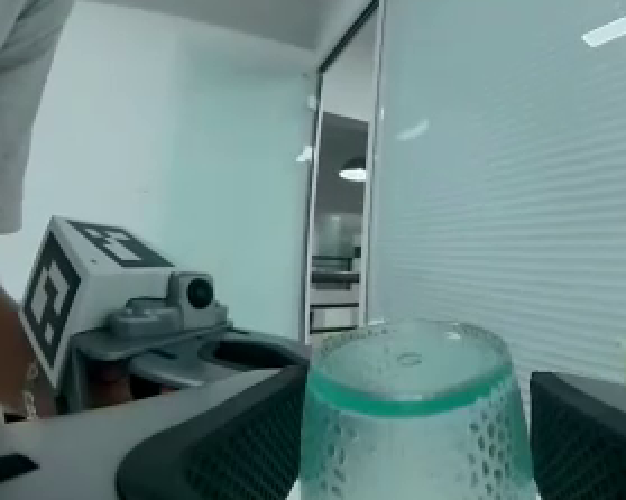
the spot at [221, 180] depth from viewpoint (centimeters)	207
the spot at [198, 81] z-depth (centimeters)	203
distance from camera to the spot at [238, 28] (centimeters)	208
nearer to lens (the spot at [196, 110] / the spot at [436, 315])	spot at [436, 315]
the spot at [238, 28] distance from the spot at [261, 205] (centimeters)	123
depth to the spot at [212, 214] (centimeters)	206
